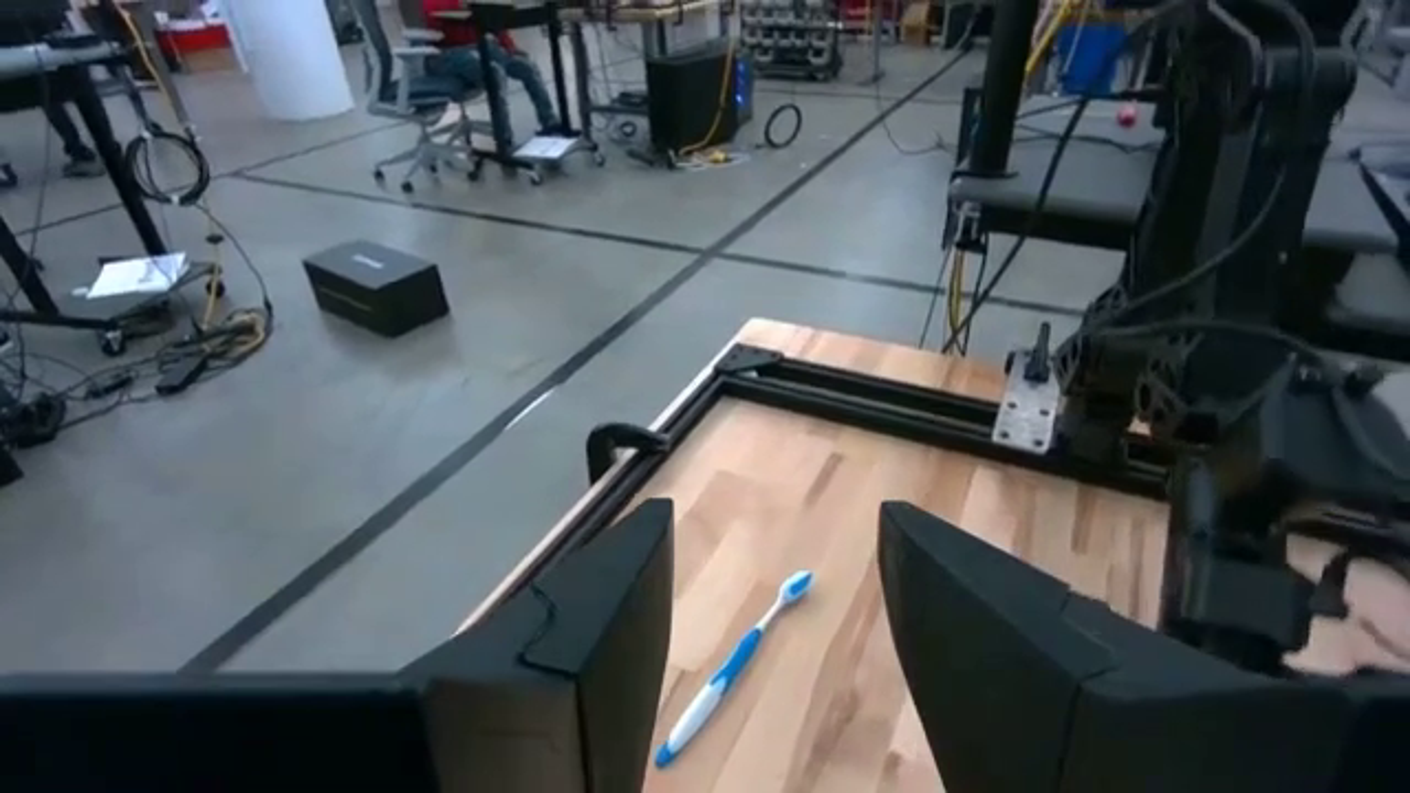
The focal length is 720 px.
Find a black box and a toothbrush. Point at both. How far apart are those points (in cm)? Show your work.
Black box: pixel (380, 287), depth ≈ 260.6 cm
Toothbrush: pixel (701, 705), depth ≈ 46.4 cm
Difference across the image ≈ 135.9 cm
Depth difference = 260.6 − 46.4 = 214.2 cm
Total distance = √(difference across the image² + depth difference²) = √(135.9² + 214.2²) = 253.7 cm
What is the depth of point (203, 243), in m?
3.389
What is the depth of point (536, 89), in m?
4.328
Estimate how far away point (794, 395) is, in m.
0.750
